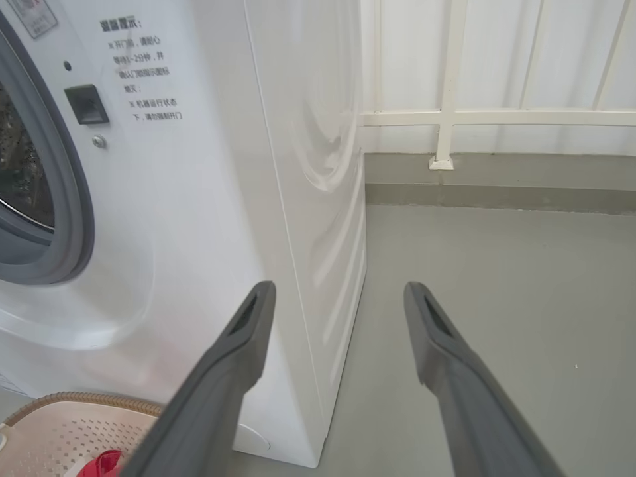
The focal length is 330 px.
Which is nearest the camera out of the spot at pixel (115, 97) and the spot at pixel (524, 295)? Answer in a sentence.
The spot at pixel (115, 97) is in front.

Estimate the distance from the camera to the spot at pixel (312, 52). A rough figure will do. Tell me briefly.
Estimated at 31 centimetres.

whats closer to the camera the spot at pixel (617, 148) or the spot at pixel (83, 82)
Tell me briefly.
The spot at pixel (83, 82), it seems.

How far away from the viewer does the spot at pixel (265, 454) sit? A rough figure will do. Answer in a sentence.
It's roughly 42 centimetres from the lens.

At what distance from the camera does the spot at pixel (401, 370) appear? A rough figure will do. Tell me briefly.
Depth: 56 centimetres.

